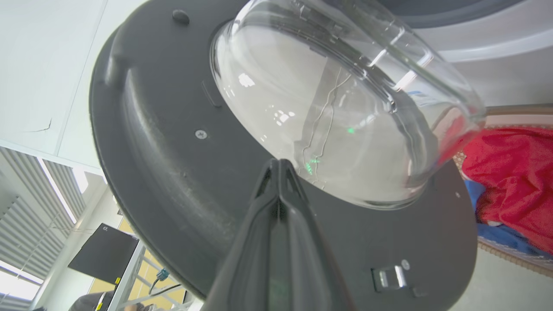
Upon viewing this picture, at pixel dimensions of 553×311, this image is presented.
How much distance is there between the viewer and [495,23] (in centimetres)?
28.3

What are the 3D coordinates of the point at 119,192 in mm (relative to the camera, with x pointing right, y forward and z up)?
(-83, 112, -22)

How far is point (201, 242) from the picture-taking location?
0.116 metres

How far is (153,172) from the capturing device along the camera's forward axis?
0.125 metres

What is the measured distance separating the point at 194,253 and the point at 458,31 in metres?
0.467

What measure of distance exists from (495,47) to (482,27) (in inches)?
1.78

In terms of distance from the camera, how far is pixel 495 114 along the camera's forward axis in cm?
37.5

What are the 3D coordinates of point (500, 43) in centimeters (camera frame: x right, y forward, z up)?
(34.6, 30.5, 16.6)

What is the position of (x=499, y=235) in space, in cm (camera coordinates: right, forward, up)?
(39.6, 35.4, -14.7)

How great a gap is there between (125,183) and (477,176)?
0.565 metres

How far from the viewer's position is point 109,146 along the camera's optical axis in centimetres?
11.9

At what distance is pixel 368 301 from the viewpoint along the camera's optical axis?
0.408 feet

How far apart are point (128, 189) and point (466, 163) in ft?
1.869

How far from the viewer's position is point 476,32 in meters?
0.311

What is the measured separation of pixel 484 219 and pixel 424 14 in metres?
0.378

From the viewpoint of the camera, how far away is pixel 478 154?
0.408m

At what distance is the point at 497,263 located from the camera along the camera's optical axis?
1.323 feet

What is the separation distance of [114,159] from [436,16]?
451mm
